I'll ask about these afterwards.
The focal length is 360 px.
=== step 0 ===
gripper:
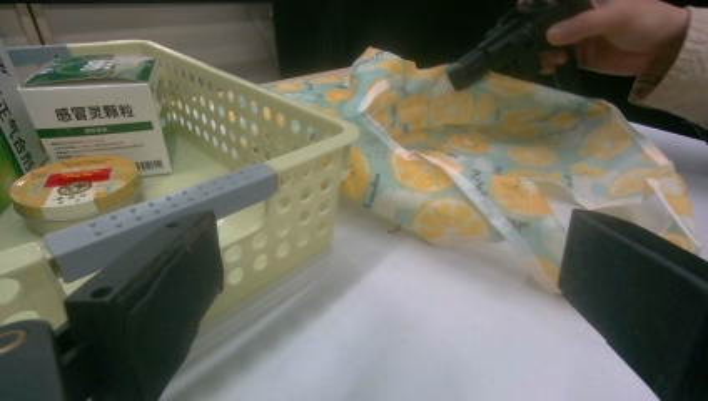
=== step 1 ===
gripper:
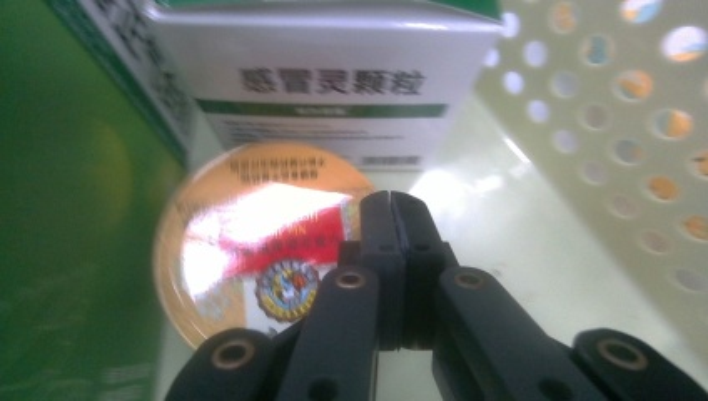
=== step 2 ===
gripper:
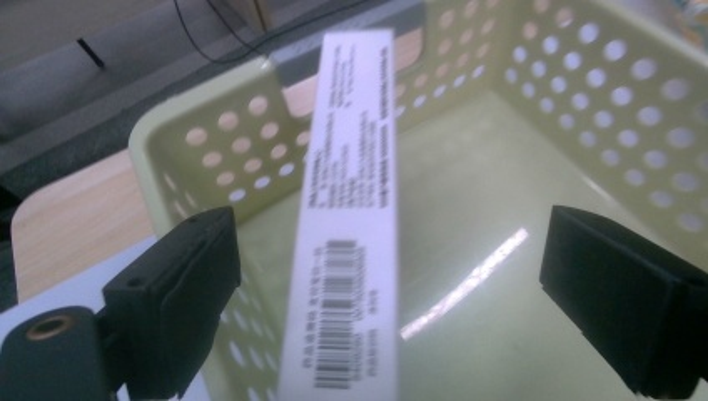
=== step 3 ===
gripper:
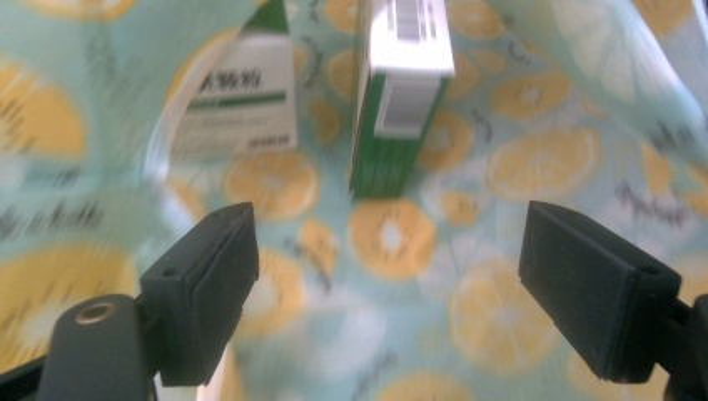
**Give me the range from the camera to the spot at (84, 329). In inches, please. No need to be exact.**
2 in

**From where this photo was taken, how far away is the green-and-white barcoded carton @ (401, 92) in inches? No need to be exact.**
5 in

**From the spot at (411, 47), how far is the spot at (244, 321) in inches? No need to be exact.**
5 in

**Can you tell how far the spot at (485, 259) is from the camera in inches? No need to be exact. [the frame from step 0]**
10 in

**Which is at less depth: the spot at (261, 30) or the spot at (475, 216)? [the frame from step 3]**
the spot at (261, 30)

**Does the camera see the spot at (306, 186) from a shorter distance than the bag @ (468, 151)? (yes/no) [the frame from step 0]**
yes

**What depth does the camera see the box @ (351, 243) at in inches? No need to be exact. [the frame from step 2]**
4 in

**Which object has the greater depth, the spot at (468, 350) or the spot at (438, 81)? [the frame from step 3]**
the spot at (468, 350)

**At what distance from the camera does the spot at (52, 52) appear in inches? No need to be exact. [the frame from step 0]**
12 in

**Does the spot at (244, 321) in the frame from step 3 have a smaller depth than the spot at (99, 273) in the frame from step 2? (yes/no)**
yes

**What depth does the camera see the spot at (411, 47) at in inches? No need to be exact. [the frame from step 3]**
5 in

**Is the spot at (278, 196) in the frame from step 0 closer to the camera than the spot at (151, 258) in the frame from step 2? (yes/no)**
no

